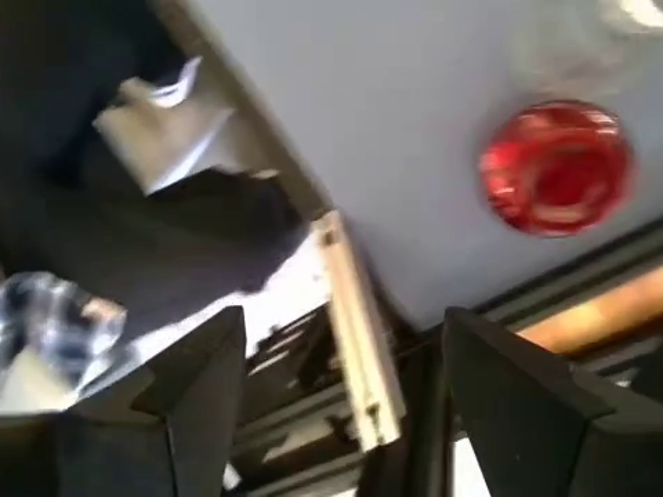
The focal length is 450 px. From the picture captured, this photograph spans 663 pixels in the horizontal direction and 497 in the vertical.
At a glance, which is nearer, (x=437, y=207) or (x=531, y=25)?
(x=531, y=25)

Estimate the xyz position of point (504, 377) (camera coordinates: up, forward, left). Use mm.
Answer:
(-23, 83, -31)

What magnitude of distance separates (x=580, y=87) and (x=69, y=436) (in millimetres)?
289

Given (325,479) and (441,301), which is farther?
(325,479)

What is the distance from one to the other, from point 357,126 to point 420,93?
0.148 feet

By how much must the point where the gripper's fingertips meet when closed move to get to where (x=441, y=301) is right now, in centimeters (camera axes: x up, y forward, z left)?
(-1.9, 20.9, -7.1)

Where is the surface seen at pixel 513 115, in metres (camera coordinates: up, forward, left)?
(0.078, 0.267, -0.106)

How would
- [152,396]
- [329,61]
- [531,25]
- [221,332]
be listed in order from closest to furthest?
[152,396] < [221,332] < [531,25] < [329,61]

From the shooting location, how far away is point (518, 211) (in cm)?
26.2

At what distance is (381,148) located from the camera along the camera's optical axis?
0.977 ft

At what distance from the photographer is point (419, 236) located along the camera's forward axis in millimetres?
309

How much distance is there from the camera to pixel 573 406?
6.5cm

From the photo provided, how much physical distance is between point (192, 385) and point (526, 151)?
23.6cm

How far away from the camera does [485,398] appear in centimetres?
9.1

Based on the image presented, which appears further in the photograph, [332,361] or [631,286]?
[332,361]

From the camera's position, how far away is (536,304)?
0.943ft

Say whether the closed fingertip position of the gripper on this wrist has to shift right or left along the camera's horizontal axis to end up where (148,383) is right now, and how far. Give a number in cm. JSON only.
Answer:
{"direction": "left", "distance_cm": 3.2}

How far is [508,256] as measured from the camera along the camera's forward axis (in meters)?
0.294

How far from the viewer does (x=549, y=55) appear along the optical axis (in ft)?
0.828

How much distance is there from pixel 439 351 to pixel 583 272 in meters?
0.099

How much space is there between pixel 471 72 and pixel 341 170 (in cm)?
10.0

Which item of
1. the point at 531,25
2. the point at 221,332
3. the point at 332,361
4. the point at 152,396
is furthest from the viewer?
the point at 332,361

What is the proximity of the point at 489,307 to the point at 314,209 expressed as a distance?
137mm

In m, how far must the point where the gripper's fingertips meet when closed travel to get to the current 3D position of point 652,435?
0.065

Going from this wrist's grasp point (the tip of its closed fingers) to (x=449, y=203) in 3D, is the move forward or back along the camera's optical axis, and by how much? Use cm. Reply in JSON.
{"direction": "forward", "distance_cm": 18.6}

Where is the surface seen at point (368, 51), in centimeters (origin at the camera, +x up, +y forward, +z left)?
(12.3, 28.1, -2.3)

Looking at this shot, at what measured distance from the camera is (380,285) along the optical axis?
330mm
